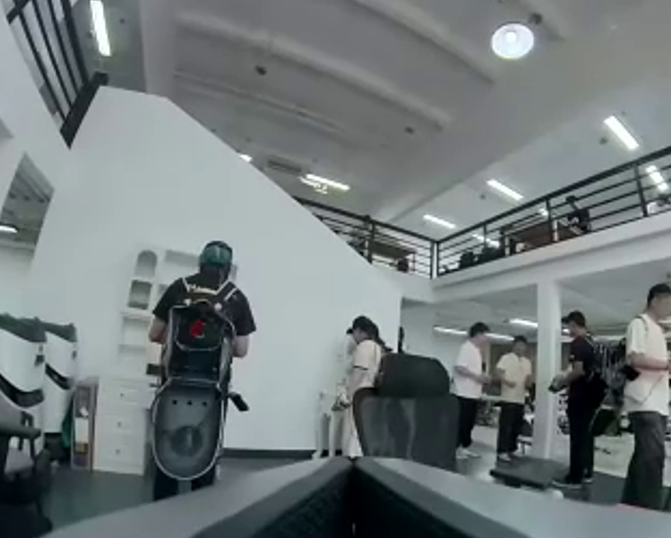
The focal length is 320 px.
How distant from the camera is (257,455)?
9.284ft

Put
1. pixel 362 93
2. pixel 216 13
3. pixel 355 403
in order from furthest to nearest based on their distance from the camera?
pixel 362 93 > pixel 216 13 > pixel 355 403

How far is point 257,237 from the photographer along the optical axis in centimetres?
334.6

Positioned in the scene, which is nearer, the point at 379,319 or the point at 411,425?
the point at 411,425

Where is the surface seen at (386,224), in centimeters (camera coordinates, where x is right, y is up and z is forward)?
(93.8, 83.7, 603.3)

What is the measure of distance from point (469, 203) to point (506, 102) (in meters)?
3.134

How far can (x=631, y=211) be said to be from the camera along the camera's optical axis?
3271mm

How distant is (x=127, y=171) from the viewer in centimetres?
294.3

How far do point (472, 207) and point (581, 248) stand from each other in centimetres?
498.8

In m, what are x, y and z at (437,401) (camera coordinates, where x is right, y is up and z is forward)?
(0.423, -0.547, 1.236)

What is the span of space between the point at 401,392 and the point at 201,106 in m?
7.575

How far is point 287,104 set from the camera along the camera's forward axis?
6.571m

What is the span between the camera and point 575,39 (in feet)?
12.659

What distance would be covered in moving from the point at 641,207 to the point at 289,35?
5.944 m

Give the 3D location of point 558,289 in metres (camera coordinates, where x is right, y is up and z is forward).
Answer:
(2.971, -0.220, 3.790)

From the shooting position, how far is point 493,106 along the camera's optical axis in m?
5.484

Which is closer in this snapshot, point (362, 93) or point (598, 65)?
point (598, 65)

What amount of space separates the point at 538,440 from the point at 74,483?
15.188 ft

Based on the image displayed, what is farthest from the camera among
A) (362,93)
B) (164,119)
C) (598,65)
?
(362,93)

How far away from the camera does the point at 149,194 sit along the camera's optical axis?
2.969 m

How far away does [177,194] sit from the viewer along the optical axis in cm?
308.5

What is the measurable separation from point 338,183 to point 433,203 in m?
2.544

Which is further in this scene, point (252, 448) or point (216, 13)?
point (216, 13)
